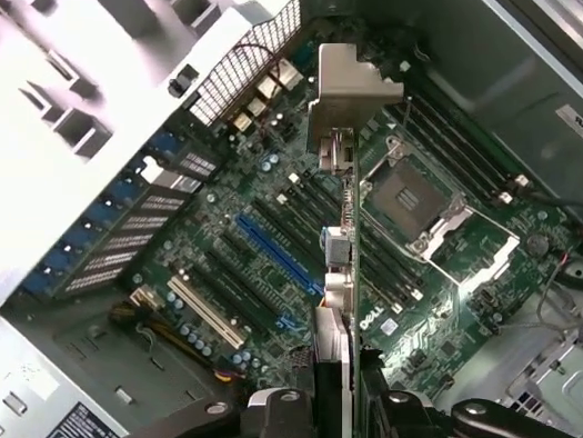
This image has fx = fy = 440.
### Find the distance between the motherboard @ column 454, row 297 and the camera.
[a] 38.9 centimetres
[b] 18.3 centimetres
[a] 38.9 centimetres

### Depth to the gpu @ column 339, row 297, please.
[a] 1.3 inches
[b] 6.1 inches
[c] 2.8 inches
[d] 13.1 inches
[b] 6.1 inches

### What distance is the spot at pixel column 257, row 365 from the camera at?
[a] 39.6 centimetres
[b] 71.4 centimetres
[a] 39.6 centimetres

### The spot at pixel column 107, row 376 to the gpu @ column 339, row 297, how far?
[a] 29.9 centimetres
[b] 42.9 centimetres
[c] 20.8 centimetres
[c] 20.8 centimetres

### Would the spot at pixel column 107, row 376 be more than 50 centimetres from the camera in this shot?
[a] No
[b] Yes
[a] No

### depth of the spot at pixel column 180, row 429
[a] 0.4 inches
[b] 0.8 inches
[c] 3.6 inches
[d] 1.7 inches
[c] 3.6 inches

